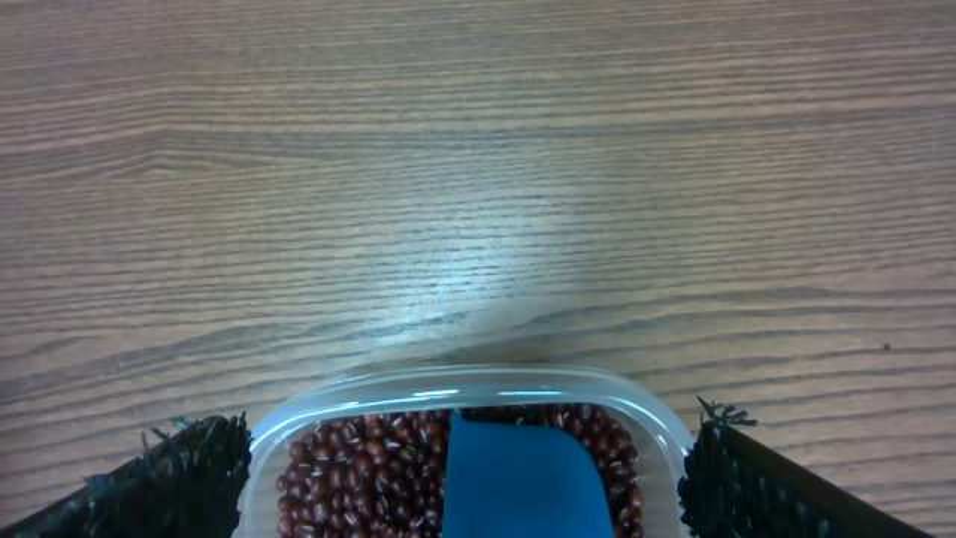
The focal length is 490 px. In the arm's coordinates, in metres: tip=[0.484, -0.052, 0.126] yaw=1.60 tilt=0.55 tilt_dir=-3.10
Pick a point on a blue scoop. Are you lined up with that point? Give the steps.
Blue scoop: pixel (523, 478)
Going straight down, the gripper lands at: (475, 399)
Error right in the image ~ 0.014 m
Error up in the image ~ -0.022 m
Image right, in the arm's axes = (cos(yaw), sin(yaw)) = (cos(1.60), sin(1.60)) = (-0.029, 1.000)
Image up, in the arm's axes = (-sin(yaw), cos(yaw)) = (-1.000, -0.029)
Move = error right * image right + error up * image up = 0.014 * (-0.029, 1.000) + (-0.022) * (-1.000, -0.029) = (0.022, 0.015) m
New position = tip + move = (0.484, -0.052) + (0.022, 0.015) = (0.506, -0.037) m
Distance to move = sqrt(0.022**2 + 0.015**2) = 0.027 m
Lined up (within 0.02 m)? 0.027 >= 0.02, so no
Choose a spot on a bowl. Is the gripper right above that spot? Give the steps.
Bowl: pixel (445, 387)
Going straight down, the gripper lands at: (475, 399)
Error right in the image ~ -0.009 m
Error up in the image ~ 0.003 m
Image right, in the arm's axes = (cos(yaw), sin(yaw)) = (cos(1.60), sin(1.60)) = (-0.029, 1.000)
Image up, in the arm's axes = (-sin(yaw), cos(yaw)) = (-1.000, -0.029)
Move = error right * image right + error up * image up = -0.009 * (-0.029, 1.000) + 0.003 * (-1.000, -0.029) = (-0.003, -0.009) m
New position = tip + move = (0.484, -0.052) + (-0.003, -0.009) = (0.481, -0.061) m
Distance to move = sqrt((-0.003)**2 + (-0.009)**2) = 0.009 m
Lined up (within 0.02 m)? 0.009 < 0.02, so yes
